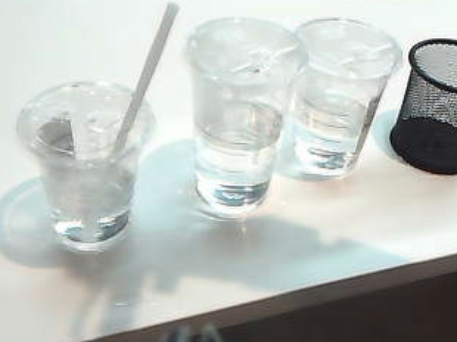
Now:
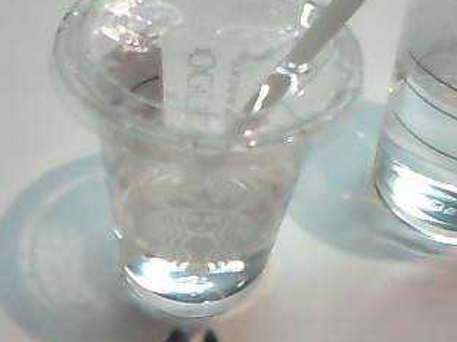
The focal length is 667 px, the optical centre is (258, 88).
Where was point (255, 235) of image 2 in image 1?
[113, 205]
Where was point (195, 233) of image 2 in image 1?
[82, 205]
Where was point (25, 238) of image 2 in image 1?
[6, 217]
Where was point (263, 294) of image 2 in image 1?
[124, 238]
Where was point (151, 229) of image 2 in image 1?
[61, 204]
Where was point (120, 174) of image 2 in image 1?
[49, 183]
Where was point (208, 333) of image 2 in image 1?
[96, 257]
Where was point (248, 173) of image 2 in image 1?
[101, 175]
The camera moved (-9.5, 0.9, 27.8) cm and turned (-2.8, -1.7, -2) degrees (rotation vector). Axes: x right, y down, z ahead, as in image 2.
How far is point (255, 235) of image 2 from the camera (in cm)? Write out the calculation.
Match in image 1: (113, 205)
Lens distortion: small
Corrected for the turn = (113, 205) rotated by (2.8, 1.7, 2) degrees = (131, 166)
Disparity in x = 131 - 255 = -124 px
Pixels from centre = 131 - 258 = -127 px
Depth = (focal length * move right - pixels from centre * move ahead) / disparity = (667 * (-9.5) - (-127) * 27.8) / (-124) = (-6336.5 - (-3530.6)) / (-124) = -2805.9 / (-124) = 22.6 cm
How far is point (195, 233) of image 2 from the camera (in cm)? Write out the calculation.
Match in image 1: (82, 205)
Lens distortion: small
Corrected for the turn = (82, 205) rotated by (2.8, 1.7, 2) degrees = (101, 165)
Disparity in x = 101 - 195 = -94 px
Pixels from centre = 101 - 258 = -157 px
Depth = (focal length * move right - pixels from centre * move ahead) / disparity = (667 * (-9.5) - (-157) * 27.8) / (-94) = (-6336.5 - (-4364.6)) / (-94) = -1971.9 / (-94) = 21.0 cm
